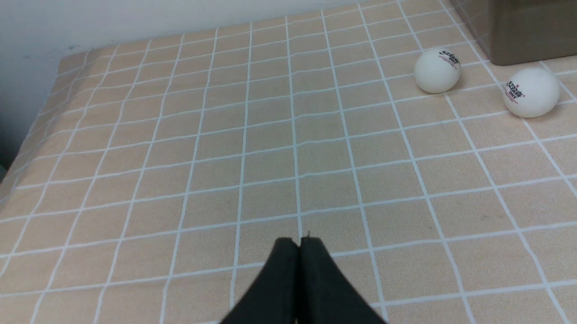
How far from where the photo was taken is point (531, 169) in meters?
0.29

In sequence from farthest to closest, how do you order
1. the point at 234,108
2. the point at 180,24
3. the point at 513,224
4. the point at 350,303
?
the point at 180,24 > the point at 234,108 > the point at 513,224 > the point at 350,303

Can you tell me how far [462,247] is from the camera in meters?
0.26

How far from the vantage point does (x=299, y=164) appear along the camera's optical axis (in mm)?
333

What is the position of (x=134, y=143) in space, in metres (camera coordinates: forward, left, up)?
(0.385, 0.147, 0.022)

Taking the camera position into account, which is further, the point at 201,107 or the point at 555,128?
the point at 201,107

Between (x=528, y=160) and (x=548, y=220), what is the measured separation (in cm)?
5.4

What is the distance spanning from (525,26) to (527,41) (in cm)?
2.0

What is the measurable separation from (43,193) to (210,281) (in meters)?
0.19

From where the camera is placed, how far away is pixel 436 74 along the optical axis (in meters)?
0.36

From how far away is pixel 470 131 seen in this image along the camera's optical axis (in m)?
0.33

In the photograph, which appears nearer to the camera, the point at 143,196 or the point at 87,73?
the point at 143,196

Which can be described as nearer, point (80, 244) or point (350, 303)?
point (350, 303)

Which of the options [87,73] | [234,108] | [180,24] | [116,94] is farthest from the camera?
[180,24]

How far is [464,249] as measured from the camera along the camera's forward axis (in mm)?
260

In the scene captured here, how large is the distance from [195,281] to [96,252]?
87 millimetres

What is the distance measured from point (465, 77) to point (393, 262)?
0.21 meters

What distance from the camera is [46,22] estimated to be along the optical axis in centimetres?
55.8

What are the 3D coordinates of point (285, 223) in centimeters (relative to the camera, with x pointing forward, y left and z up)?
(29.5, 0.4, -4.1)

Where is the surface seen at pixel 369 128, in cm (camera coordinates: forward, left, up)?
(34.9, -6.8, 3.3)

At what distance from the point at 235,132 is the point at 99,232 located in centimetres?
14.0

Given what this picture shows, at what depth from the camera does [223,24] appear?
0.56 metres

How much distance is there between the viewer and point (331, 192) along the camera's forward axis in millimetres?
308
